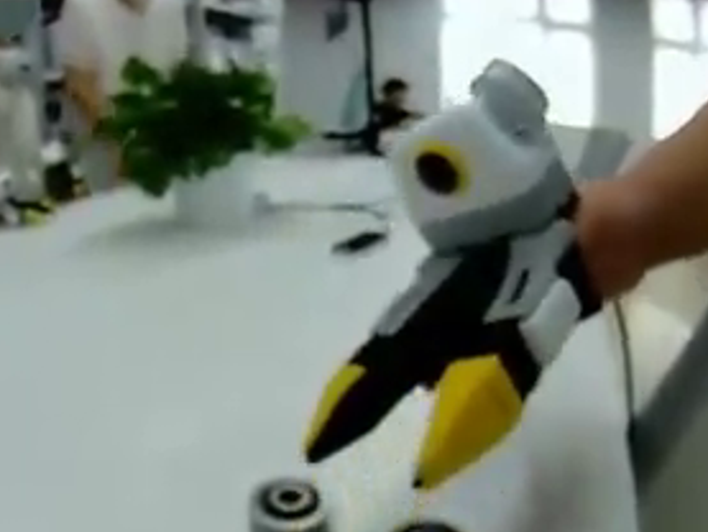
| the surface at [561, 482]–the surface at [318, 303] distance | 32.8 centimetres. |
| straight-line distance the surface at [532, 52] to the surface at [244, 323] | 477.6 centimetres. |
| camera-nearest of the surface at [238, 451] and the surface at [244, 323] | The surface at [238, 451]. |
| the surface at [532, 52] depth from viewpoint | 448.1 centimetres. |
| 3D distance between the surface at [238, 451] and the surface at [456, 62] | 488.2 centimetres. |
| the surface at [264, 93] depth from viewpoint | 87.6 centimetres. |
